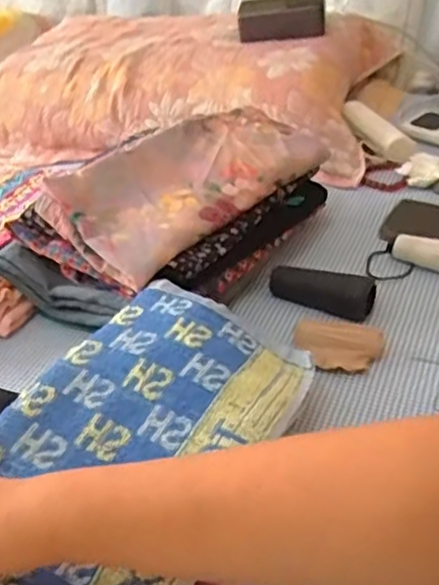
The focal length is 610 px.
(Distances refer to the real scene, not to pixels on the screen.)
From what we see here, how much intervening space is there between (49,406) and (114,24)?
859 mm

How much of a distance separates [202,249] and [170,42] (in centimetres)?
57.5

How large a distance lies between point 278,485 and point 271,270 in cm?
41.0

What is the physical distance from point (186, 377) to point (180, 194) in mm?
241

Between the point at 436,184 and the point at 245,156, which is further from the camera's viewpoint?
the point at 436,184

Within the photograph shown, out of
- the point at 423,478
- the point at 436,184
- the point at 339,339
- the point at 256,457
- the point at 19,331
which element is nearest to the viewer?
the point at 423,478

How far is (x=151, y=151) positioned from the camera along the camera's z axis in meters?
0.667

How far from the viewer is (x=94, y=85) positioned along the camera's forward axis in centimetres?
96.7

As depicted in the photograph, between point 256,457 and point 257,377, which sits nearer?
point 256,457

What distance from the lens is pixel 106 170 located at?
635 millimetres

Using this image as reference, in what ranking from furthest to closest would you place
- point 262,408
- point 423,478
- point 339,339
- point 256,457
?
point 339,339 → point 262,408 → point 256,457 → point 423,478

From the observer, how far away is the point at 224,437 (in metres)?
0.420

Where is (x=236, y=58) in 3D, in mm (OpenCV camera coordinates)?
(23, -344, 934)

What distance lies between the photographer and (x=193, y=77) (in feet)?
3.066

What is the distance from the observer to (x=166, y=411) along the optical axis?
433mm

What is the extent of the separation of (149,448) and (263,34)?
766mm

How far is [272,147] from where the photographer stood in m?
0.700

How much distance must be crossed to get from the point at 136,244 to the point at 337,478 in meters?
0.349

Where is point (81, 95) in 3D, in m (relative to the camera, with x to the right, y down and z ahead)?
(-0.218, -0.308, 0.970)

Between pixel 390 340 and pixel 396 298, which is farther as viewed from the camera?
pixel 396 298

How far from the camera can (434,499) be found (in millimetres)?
260

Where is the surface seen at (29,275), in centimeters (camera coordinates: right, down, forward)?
(-20.0, -1.7, 62.9)

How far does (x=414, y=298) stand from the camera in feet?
2.163
